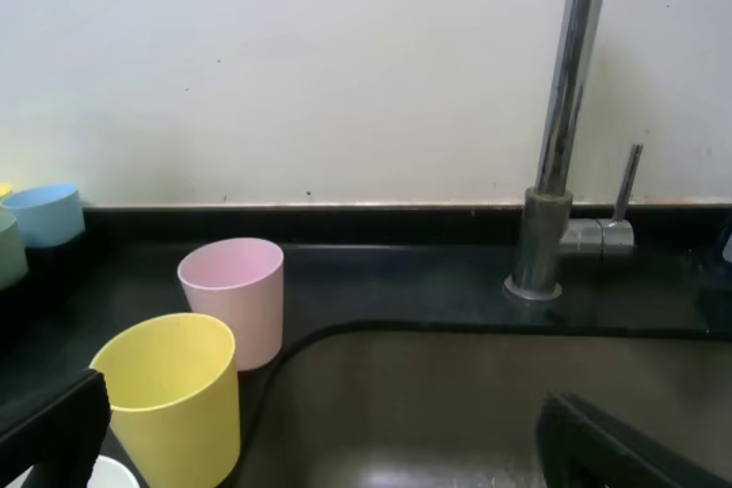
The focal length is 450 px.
the pink cup @ 235,298 less than 9 cm from the end effector fingertips
Answer yes or no.
No
